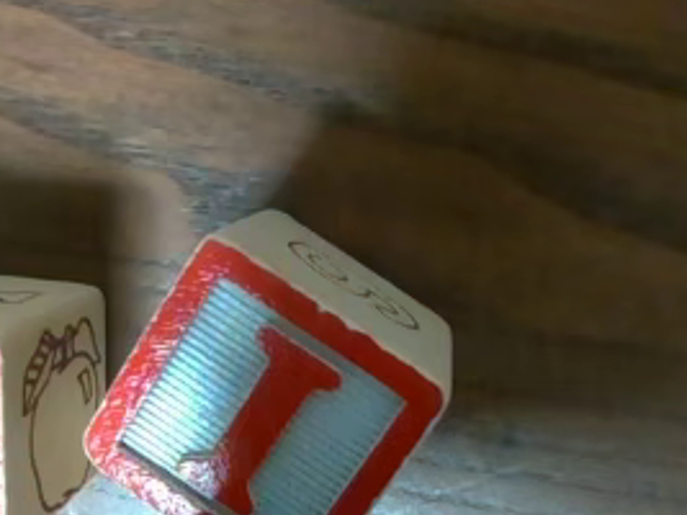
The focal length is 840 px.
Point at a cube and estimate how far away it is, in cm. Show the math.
Location: (281, 390)
Edges: (157, 317), (391, 476)
Apparent size = √((391 − 157)² + (476 − 317)²) = 283 px
Physical size ≈ 2.9 cm
Distance from the camera = focal length × physical size ÷ apparent size = 840 × 2.9 ÷ 283 = 8.6 cm
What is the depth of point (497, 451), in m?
0.112
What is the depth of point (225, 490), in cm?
8.8
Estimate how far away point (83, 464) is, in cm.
11.5
